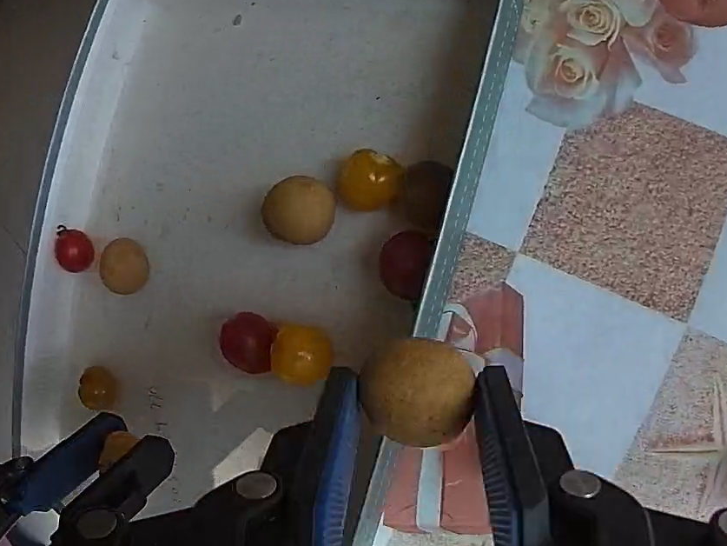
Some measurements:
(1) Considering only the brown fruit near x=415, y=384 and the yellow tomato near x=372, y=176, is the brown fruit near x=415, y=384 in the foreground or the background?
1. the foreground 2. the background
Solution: 1.
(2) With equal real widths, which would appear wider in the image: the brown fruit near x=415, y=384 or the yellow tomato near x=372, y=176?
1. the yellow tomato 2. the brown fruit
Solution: 2.
